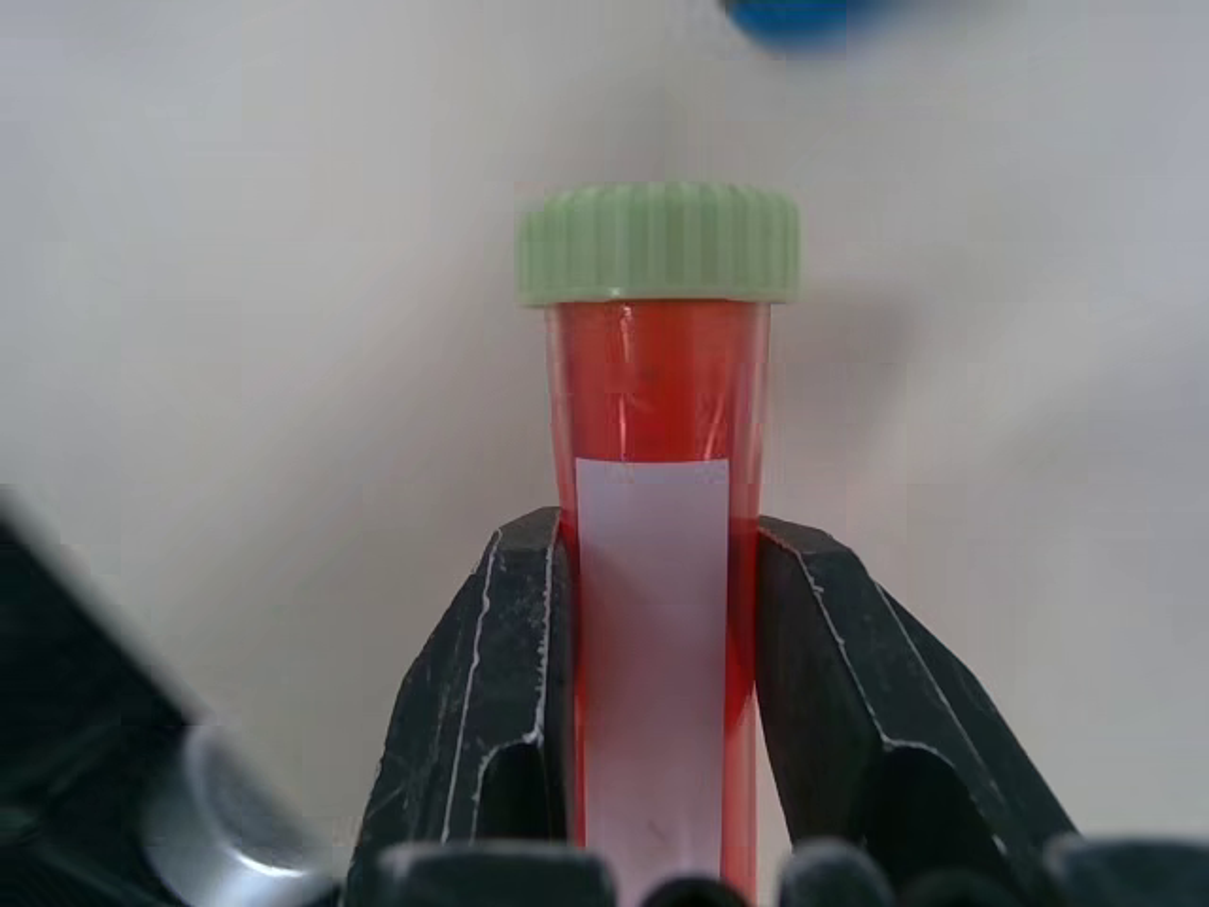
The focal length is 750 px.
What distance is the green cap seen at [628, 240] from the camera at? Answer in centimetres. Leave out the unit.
7.5
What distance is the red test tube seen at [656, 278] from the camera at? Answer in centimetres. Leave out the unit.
7.6
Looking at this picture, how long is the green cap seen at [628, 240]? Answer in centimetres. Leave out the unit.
3.1
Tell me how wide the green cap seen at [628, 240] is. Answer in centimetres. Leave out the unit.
1.2
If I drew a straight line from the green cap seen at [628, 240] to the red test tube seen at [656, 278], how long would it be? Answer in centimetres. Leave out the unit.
0.5
